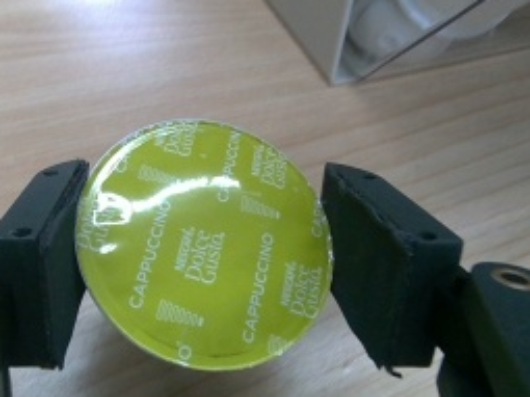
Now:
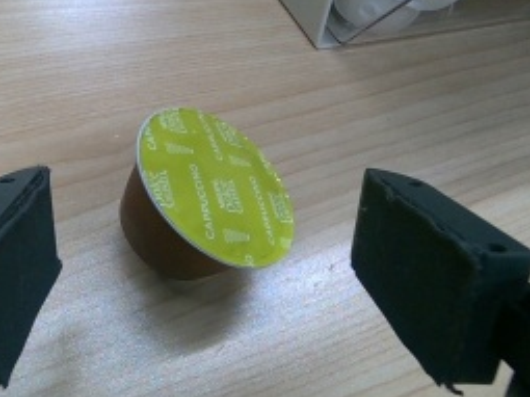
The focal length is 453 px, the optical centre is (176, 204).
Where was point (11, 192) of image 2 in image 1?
on the gripper
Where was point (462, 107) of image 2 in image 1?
[510, 147]
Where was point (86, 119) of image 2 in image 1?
hidden
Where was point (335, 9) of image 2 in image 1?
[352, 39]
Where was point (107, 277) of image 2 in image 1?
[69, 383]
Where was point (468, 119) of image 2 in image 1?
[519, 163]
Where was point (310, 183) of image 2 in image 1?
hidden
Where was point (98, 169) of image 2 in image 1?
hidden
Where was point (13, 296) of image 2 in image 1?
on the gripper
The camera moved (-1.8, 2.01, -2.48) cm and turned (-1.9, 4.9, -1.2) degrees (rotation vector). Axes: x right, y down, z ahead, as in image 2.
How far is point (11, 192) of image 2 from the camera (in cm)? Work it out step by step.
In image 1: it moves with the camera, so can't triangulate
Estimated depth ≈ 9.0 cm
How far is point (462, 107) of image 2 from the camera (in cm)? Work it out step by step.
In image 1: (510, 147)
Lens distortion: small
Without the rotation = (510, 147) rotated by (1.9, -4.9, 1.2) degrees = (456, 142)
Shift in y = 142 − 107 = 35 px
Pixels from centre = 142 − 204 = -62 px
Depth = (focal length × move down − pixels from centre × move ahead) ÷ shift = (453 × 2.01 − (-62) × (-2.48)) ÷ 35 = (910.53 − 153.76) ÷ 35 = 756.77 ÷ 35 = 21.6 cm
